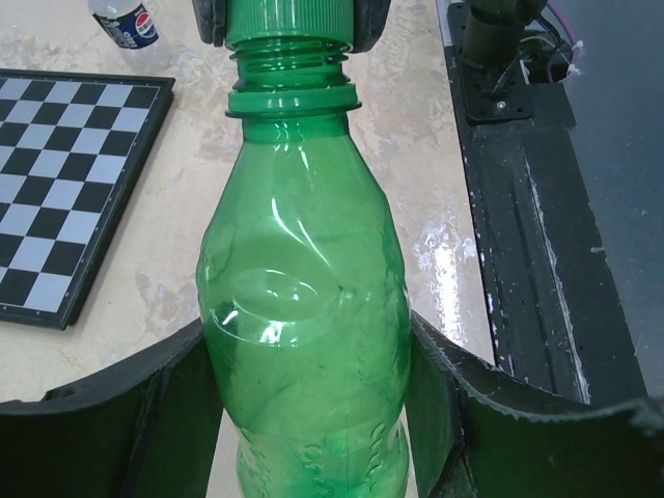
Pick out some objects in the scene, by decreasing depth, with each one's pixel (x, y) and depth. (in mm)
clear Pepsi bottle: [129, 24], 456 mm
black and white chessboard: [74, 148], 455 mm

